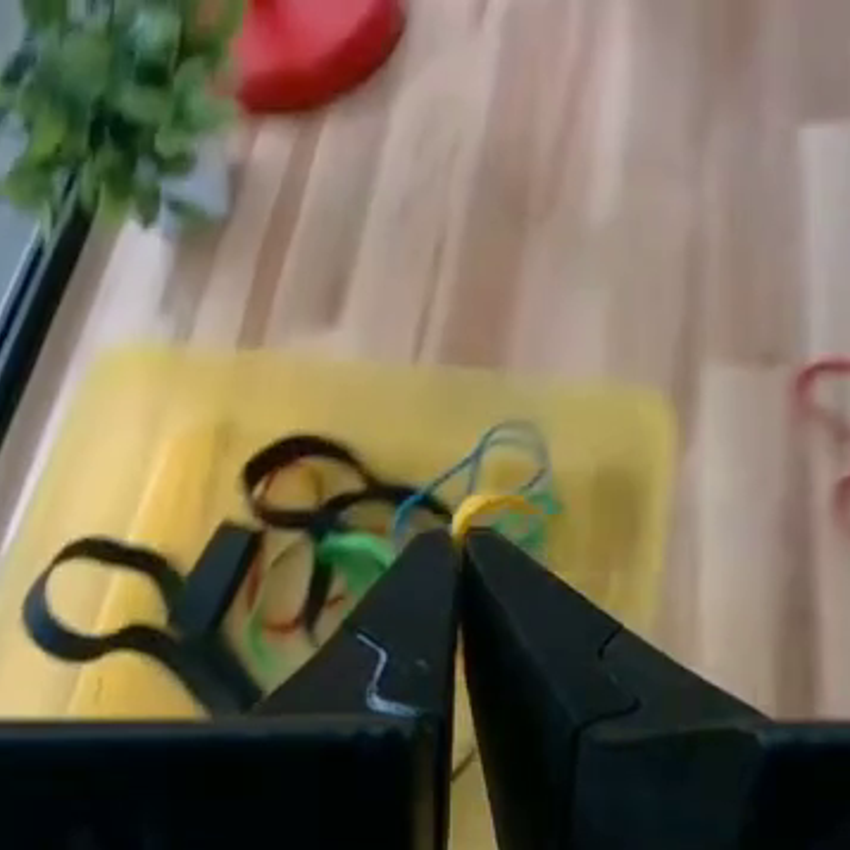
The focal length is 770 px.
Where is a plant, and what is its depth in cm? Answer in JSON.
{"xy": [105, 84], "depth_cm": 34.8}
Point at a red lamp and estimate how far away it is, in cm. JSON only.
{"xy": [313, 44], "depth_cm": 47.0}
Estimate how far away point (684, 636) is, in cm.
30.1
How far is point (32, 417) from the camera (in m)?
0.43
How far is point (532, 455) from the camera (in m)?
0.35
